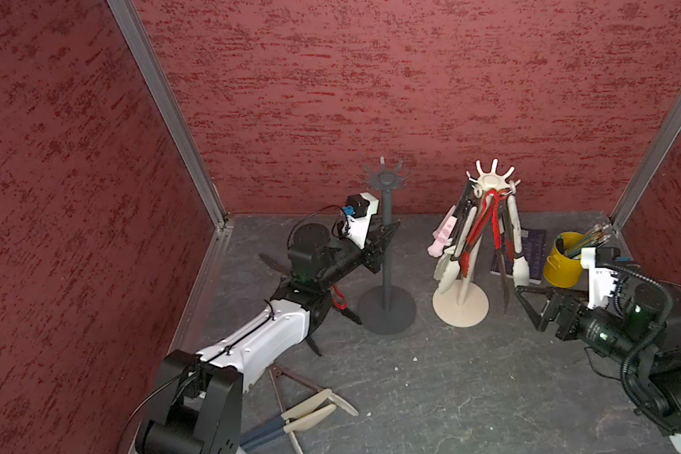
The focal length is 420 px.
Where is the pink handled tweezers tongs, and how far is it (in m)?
(442, 233), 0.796 m
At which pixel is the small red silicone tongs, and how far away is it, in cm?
(492, 195), 70.3 cm
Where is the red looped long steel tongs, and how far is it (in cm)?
(495, 195), 70.9 cm
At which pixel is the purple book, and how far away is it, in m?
(536, 240), 1.167 m
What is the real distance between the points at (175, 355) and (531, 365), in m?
0.736
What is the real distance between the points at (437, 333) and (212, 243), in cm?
71.9
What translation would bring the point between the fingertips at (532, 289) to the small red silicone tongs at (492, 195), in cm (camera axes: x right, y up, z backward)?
-6.2, 15.7, -1.1
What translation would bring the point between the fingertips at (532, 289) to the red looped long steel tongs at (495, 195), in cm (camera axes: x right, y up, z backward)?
-5.7, 15.8, -1.8
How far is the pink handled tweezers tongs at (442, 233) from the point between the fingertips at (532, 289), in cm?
19.9
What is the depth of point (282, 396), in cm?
88.7
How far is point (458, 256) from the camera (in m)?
0.816
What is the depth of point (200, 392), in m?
0.495
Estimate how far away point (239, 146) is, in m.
1.080
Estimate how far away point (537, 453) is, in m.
0.826
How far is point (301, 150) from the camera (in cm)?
107.8
